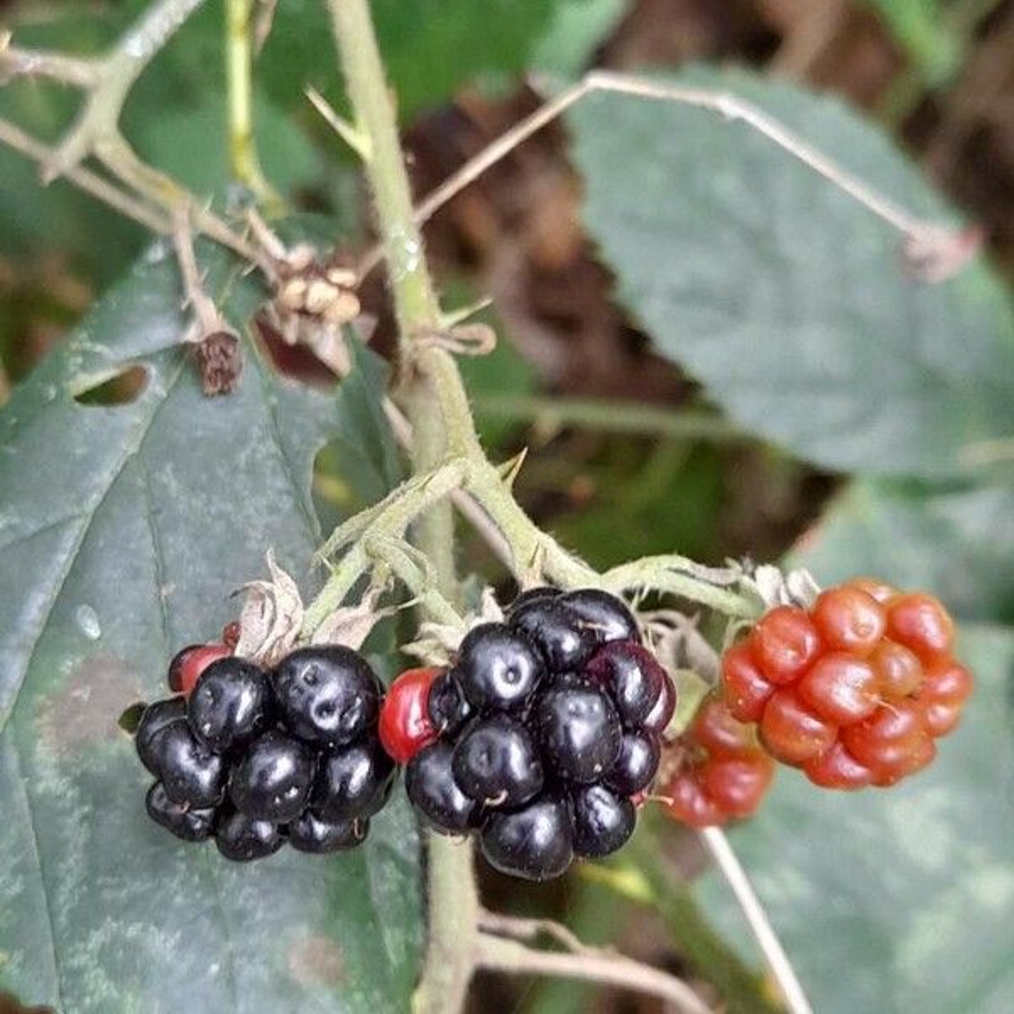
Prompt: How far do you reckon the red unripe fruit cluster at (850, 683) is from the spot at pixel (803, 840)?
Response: Around 7.5 centimetres.

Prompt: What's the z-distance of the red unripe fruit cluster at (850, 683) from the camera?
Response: The camera is 14.8 centimetres from the red unripe fruit cluster at (850, 683).

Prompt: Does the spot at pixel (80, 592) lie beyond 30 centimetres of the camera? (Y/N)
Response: N

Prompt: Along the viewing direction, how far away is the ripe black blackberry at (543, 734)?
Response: Its depth is about 13.5 centimetres.

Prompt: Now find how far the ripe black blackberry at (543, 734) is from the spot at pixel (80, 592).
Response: ~4.5 centimetres

